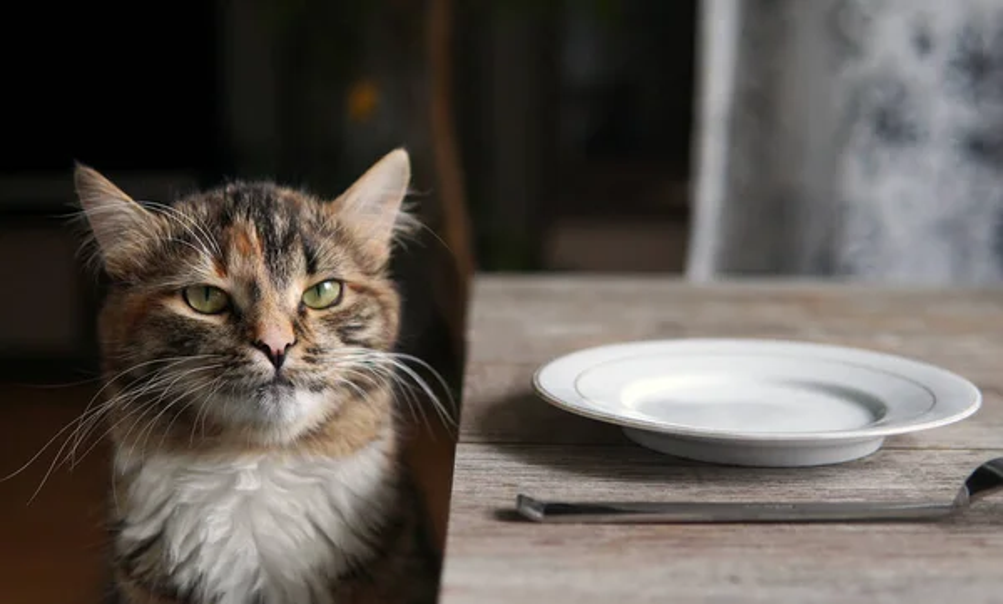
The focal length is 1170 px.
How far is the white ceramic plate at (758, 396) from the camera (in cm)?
90.6
